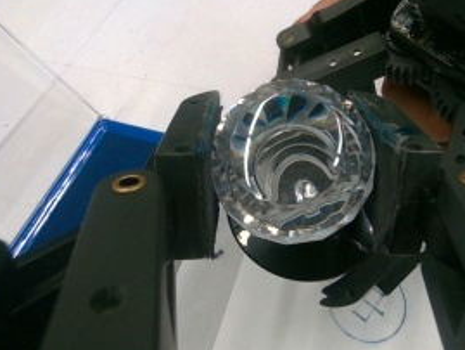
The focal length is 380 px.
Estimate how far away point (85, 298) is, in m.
0.051
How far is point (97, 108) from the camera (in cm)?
28.3
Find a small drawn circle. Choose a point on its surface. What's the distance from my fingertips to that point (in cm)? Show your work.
Where the fingertips would meet: at (281, 131), depth ≈ 10.8 cm
Small drawn circle: at (370, 321), depth ≈ 18.9 cm
Forward = object depth − fingertip depth = 18.9 − 10.8 = 8.1 cm
Right of the fingertips ≈ 4.9 cm
Down from the fingertips ≈ 9.2 cm
Distance = √(forward² + right² + down²) = √(8.1² + 4.9² + 9.2²) = 13.2 cm
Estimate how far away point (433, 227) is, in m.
0.081
